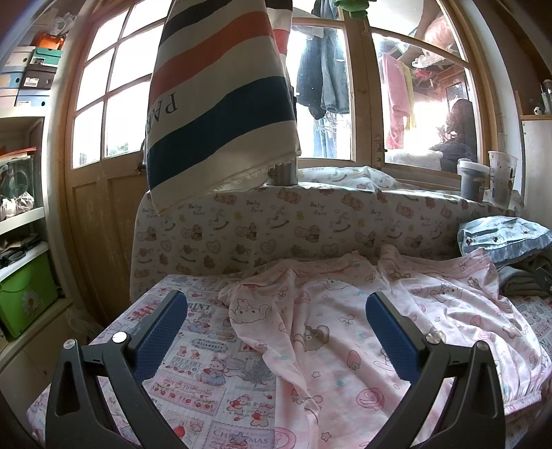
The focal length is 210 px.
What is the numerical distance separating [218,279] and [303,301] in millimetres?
164

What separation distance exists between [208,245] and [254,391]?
0.345 m

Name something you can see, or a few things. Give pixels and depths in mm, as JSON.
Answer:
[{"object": "bed", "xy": [193, 359], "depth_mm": 183}, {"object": "pants", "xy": [345, 332], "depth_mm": 218}]

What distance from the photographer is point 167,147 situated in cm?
26.2

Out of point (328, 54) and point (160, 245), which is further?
point (328, 54)

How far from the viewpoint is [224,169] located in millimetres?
249

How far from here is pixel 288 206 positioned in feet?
1.356

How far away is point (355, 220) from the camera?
0.407 metres

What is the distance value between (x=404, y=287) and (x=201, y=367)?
296 mm

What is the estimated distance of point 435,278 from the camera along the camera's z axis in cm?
30.3

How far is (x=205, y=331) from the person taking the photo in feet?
0.755

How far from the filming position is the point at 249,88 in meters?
0.220

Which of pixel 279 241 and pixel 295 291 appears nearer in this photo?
pixel 295 291

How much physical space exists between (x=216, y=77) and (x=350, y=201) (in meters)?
0.323

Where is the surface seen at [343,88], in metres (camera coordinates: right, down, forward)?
(0.279, -0.575, 0.687)

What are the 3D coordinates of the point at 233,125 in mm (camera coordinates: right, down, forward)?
(-51, -128, 233)

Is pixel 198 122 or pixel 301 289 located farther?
pixel 301 289

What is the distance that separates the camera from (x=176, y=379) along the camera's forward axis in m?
0.153
